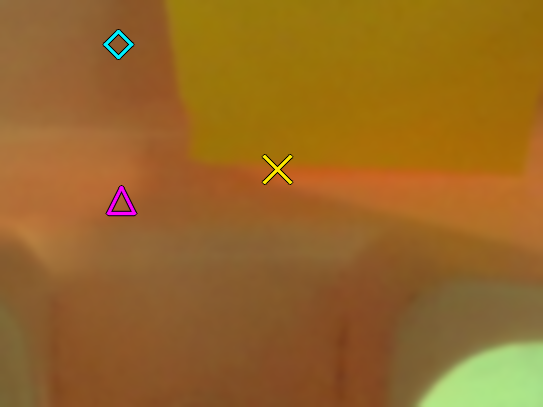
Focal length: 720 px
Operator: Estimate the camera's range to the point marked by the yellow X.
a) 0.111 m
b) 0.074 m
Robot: b) 0.074 m
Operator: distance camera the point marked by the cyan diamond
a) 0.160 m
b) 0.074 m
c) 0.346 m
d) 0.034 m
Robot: b) 0.074 m
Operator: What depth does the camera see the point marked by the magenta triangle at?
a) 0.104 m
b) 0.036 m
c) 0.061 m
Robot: c) 0.061 m
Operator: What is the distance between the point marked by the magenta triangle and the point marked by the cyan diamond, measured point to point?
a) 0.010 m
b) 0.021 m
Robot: b) 0.021 m
